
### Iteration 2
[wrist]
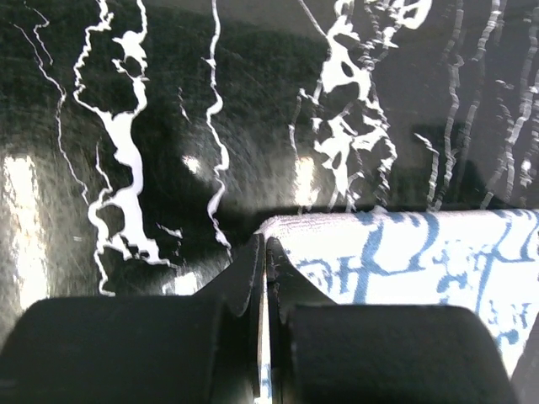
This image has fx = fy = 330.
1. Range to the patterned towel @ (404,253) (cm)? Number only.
18.9
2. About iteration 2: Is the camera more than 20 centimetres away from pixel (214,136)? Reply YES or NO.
NO.
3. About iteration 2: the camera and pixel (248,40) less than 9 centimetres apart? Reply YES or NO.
NO.

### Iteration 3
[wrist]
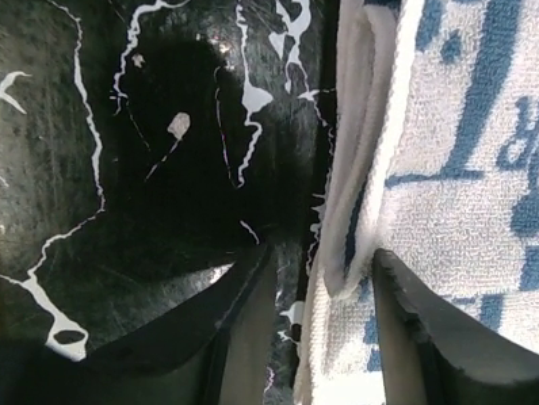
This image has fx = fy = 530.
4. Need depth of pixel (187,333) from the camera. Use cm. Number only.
8.6
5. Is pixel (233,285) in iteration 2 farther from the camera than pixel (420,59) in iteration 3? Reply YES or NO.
NO.
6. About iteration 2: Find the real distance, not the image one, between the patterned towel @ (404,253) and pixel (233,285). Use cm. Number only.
13.4
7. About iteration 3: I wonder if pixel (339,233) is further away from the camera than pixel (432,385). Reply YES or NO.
YES.
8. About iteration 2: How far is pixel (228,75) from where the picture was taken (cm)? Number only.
13.4
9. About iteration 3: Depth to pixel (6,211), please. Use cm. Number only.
13.5
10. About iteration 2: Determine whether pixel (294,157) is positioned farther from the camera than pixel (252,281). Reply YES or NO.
YES.
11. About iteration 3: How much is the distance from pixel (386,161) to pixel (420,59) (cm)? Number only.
2.6
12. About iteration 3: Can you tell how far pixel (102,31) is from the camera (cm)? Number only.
12.6
